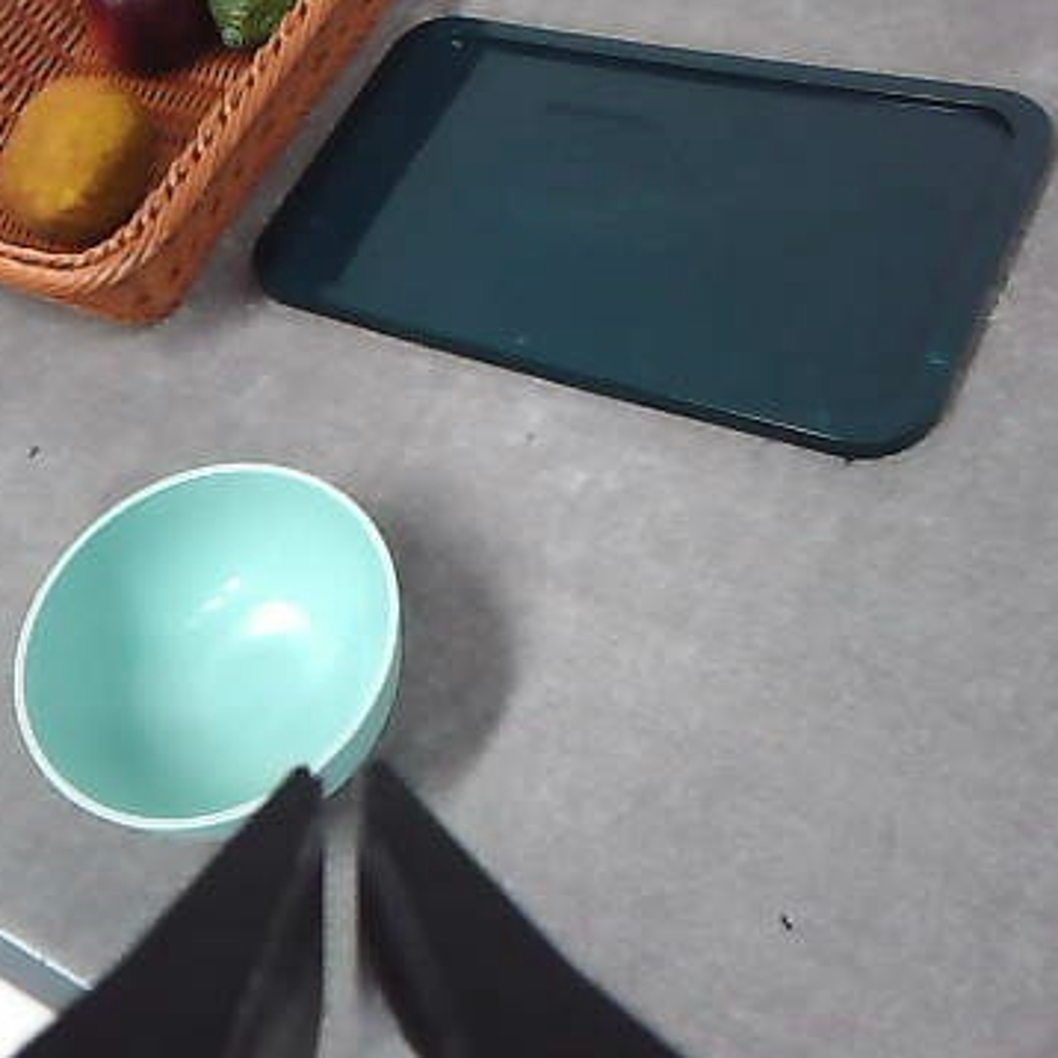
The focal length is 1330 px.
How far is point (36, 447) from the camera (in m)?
0.528
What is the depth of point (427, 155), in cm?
55.0
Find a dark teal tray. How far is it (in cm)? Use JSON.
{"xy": [755, 243], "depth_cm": 47.7}
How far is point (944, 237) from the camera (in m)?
0.455
